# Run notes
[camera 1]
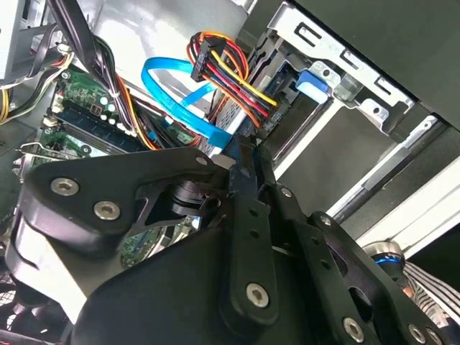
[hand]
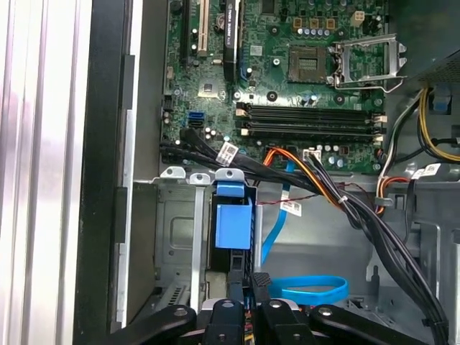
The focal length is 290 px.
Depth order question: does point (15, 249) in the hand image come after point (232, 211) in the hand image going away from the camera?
yep
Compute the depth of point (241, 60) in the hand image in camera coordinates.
295 mm or so.
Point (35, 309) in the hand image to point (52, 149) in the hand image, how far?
Estimated: 187 mm.
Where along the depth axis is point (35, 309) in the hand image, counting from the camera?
327 mm or so.
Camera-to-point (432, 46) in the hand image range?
Estimated at 252 mm.
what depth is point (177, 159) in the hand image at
The camera is 302 mm from point (177, 159) in the hand image.
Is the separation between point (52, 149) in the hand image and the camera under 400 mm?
yep
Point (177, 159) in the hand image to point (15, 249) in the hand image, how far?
About 222 mm apart.
